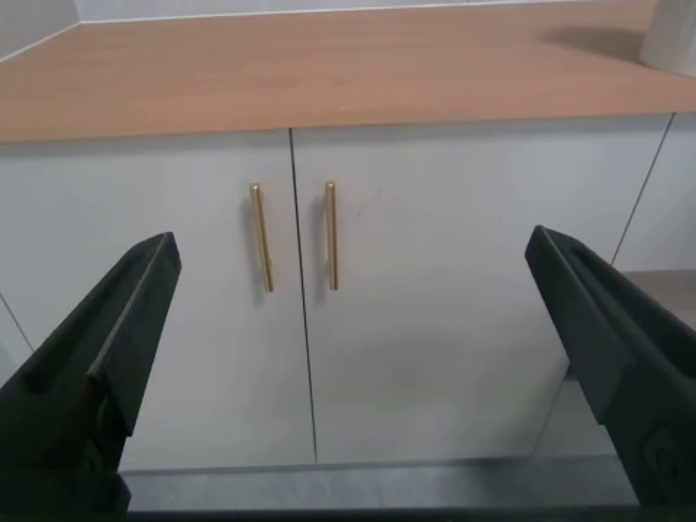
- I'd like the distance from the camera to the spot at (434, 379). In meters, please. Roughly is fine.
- ~0.74 meters.
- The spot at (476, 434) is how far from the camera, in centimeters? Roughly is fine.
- ~84 centimeters.
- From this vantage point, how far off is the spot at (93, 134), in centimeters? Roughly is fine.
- ~45 centimeters.
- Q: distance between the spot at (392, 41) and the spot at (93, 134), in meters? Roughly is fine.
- ~0.44 meters.
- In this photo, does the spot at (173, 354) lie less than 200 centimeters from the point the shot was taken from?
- Yes.
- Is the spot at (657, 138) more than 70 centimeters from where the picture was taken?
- No.
